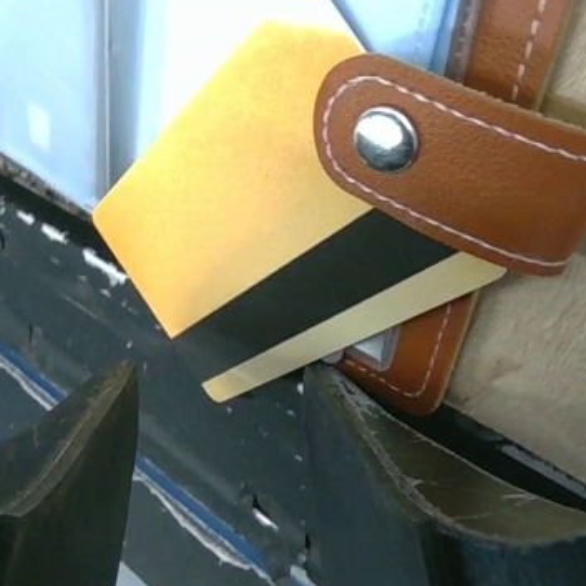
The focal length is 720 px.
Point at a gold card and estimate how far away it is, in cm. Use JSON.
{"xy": [278, 273], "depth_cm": 13.8}
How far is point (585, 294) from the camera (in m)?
0.109
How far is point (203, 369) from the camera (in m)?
0.167
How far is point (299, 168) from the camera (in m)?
0.125
